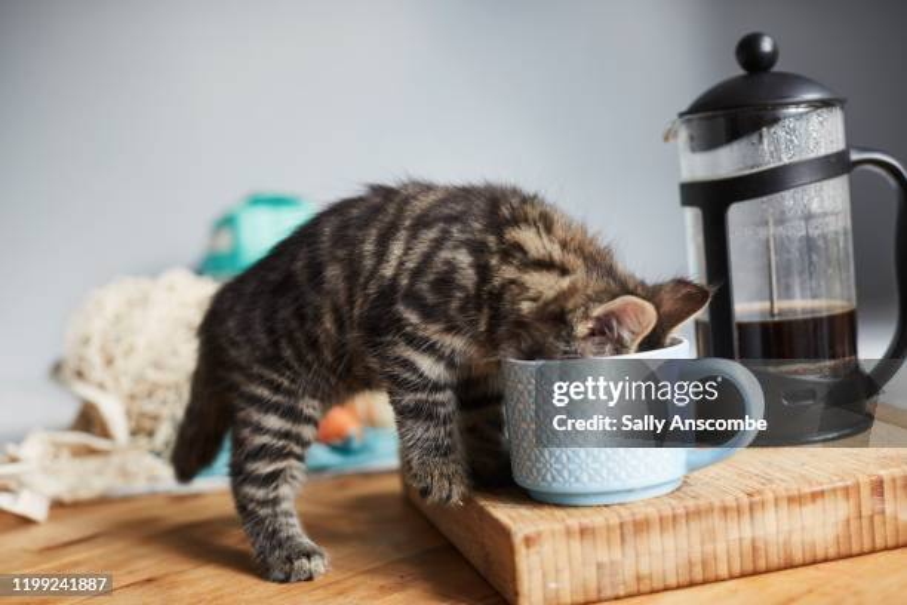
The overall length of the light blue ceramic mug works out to 0.12 m.
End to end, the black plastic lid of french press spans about 0.08 m.
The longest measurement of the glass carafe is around 0.21 m.
